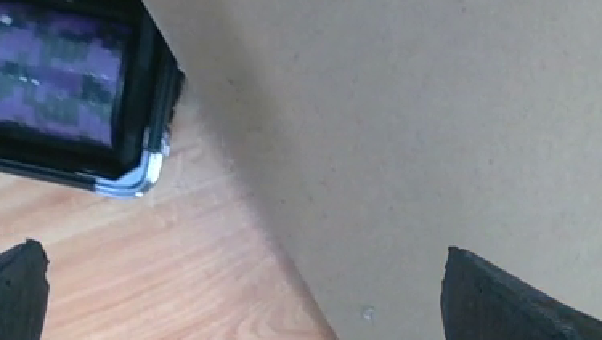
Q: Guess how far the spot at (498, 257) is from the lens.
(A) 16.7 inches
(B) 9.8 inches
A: (B) 9.8 inches
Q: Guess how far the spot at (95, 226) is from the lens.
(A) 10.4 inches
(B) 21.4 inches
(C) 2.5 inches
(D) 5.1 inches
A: (A) 10.4 inches
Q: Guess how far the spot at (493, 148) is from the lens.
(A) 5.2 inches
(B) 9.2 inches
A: (B) 9.2 inches
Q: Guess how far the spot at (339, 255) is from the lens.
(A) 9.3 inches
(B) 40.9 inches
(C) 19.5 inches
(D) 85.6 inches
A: (A) 9.3 inches
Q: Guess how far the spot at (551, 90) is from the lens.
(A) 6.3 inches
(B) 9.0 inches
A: (B) 9.0 inches
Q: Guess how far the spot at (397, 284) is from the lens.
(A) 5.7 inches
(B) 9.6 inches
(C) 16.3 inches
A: (B) 9.6 inches
